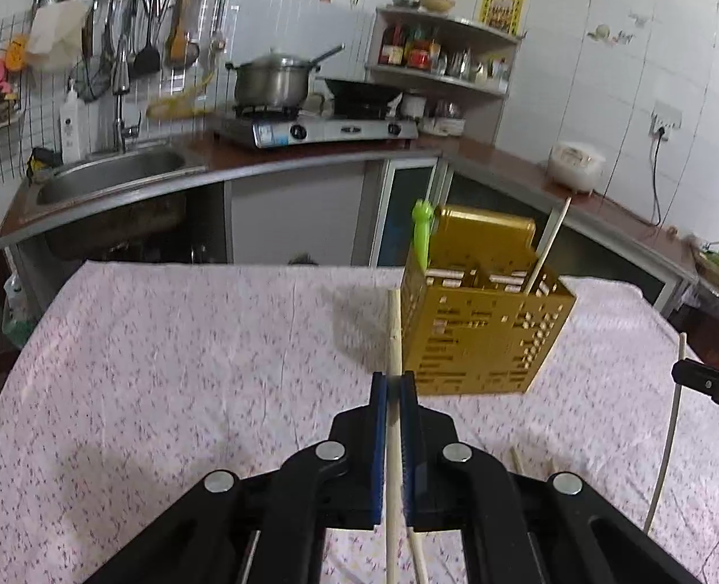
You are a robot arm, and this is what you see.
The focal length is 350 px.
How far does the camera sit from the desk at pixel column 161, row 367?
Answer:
314 mm
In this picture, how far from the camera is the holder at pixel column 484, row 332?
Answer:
299 mm
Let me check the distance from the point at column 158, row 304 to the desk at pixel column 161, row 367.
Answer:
106 mm
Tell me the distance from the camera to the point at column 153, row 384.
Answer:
296 mm
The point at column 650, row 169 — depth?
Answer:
1154 mm
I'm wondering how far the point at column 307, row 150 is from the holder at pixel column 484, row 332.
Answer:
907 mm
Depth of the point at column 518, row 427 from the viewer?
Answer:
316 mm
